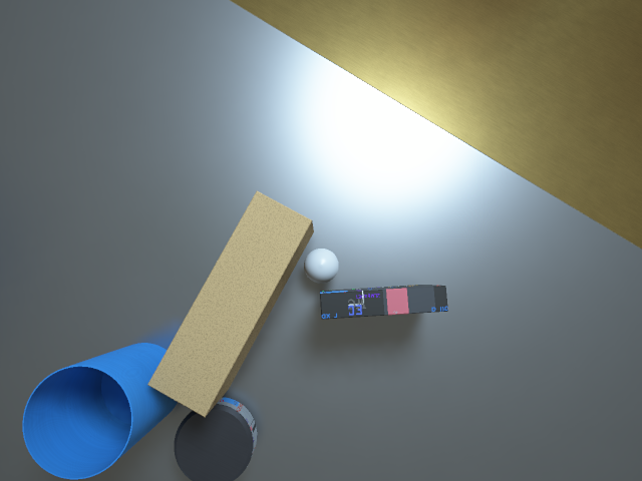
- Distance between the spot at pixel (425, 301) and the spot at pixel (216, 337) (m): 0.201
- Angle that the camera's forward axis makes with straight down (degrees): 5
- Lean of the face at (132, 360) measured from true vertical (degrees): 0
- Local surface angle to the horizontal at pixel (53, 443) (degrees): 90
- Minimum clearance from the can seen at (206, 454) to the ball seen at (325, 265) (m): 0.162
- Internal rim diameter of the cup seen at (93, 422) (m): 0.092
